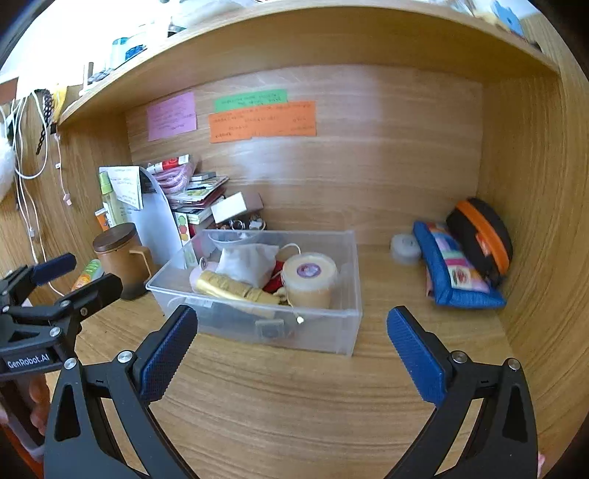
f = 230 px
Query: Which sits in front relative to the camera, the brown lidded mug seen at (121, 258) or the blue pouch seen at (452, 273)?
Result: the blue pouch
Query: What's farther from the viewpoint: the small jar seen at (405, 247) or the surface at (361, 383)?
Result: the small jar seen at (405, 247)
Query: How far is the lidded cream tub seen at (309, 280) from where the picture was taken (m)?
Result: approx. 0.256 m
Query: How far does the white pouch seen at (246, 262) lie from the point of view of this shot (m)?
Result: approx. 0.288 m
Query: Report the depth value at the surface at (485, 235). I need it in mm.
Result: approx. 226 mm
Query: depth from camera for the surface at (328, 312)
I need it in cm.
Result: approx. 20.0 cm
